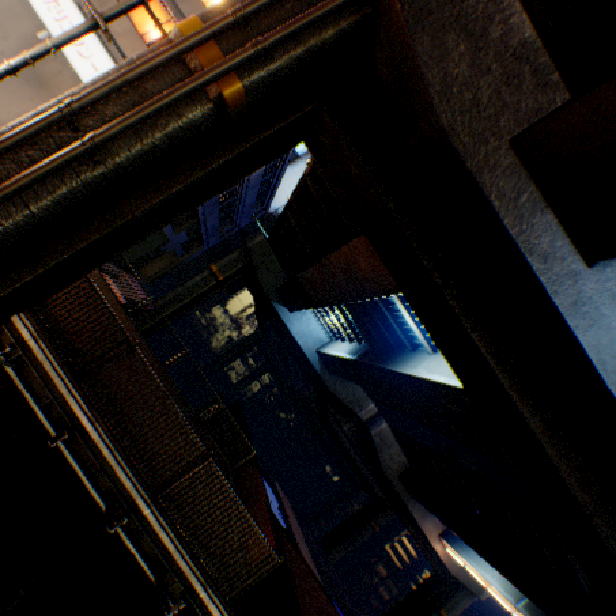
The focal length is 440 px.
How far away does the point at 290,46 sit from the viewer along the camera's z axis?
21.0 feet

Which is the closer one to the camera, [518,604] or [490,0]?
[490,0]

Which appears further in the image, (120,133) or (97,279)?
(97,279)

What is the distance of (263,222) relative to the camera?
46.1 meters

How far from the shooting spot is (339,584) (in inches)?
1104

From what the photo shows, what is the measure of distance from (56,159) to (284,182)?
141 feet

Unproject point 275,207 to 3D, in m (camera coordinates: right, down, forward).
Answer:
(-3.67, -10.84, 46.39)

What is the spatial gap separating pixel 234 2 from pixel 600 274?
664 cm

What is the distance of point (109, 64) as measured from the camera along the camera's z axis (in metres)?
16.6

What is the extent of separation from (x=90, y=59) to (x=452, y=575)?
4126 cm

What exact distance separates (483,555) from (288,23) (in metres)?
27.1

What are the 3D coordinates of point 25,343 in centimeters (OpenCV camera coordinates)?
(-525, 65, 766)

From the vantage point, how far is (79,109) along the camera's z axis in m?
5.53

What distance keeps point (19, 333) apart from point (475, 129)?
27.4ft

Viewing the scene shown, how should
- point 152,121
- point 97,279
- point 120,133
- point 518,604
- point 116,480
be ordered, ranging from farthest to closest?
point 518,604, point 97,279, point 116,480, point 152,121, point 120,133

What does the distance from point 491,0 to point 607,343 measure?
5.23 metres

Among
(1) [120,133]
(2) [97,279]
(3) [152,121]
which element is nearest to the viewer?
(1) [120,133]

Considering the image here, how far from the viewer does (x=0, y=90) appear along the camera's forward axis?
52.3 ft

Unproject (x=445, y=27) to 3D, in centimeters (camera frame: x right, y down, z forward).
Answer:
(193, -400, 633)

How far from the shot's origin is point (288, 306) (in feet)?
103

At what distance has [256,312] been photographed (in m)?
55.8

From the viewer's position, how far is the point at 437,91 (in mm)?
6263

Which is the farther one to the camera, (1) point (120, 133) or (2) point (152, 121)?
(2) point (152, 121)
